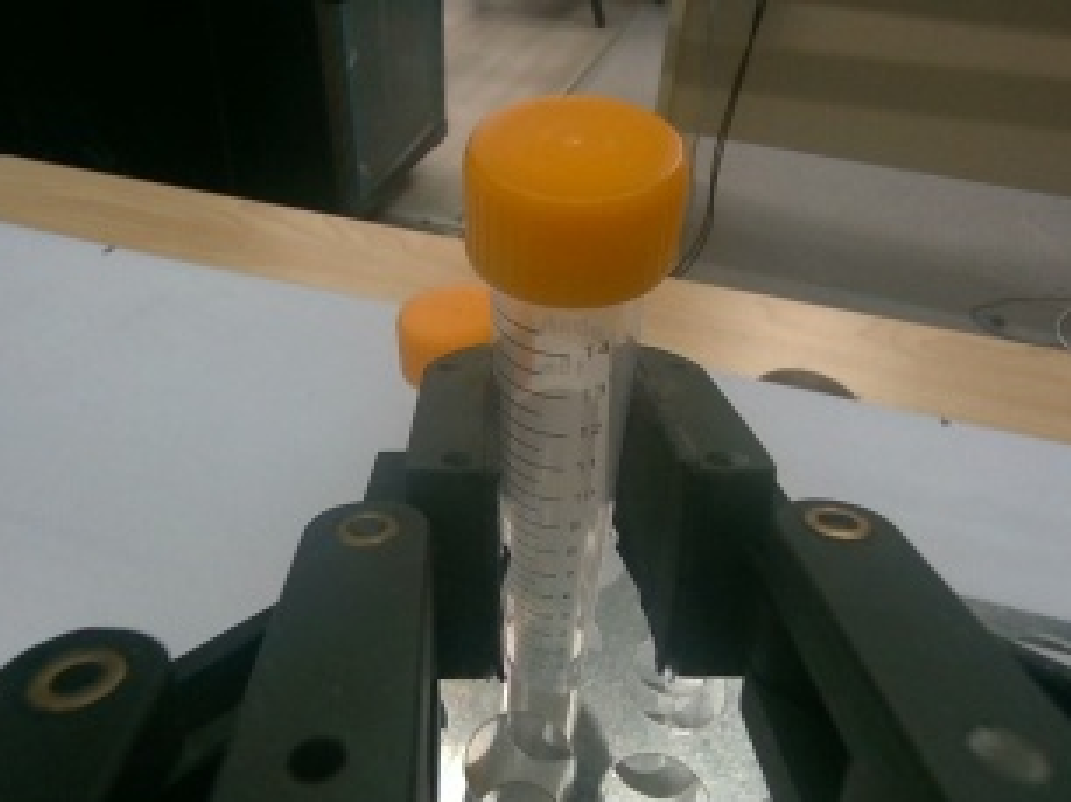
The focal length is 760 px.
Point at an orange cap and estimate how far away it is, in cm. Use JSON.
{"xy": [572, 166], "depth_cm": 6.5}
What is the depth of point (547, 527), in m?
0.093
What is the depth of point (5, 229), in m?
0.400
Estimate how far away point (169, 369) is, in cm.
32.1
